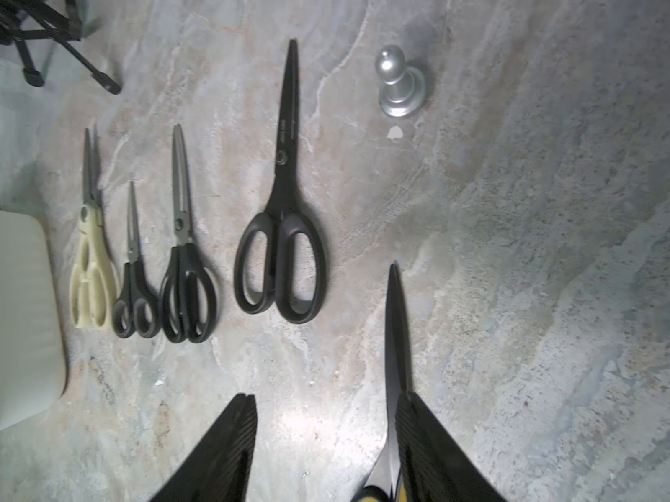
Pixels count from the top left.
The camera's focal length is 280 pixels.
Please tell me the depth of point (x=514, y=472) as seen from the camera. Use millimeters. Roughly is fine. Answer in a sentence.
In camera coordinates, point (x=514, y=472) has a depth of 141 millimeters.
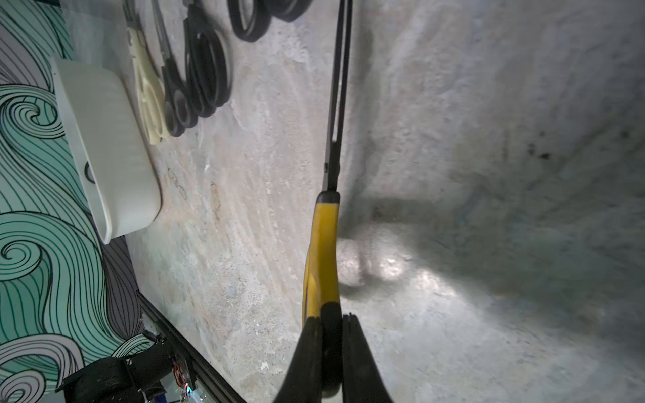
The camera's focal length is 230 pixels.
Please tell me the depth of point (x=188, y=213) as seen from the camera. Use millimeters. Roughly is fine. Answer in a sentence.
In camera coordinates, point (x=188, y=213) has a depth of 284 millimeters.
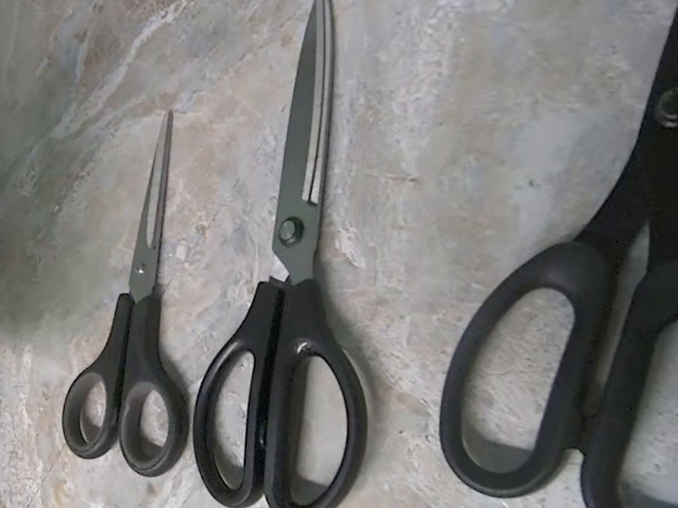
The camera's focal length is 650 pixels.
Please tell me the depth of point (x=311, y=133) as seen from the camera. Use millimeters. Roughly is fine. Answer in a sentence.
In camera coordinates, point (x=311, y=133) has a depth of 232 millimeters.
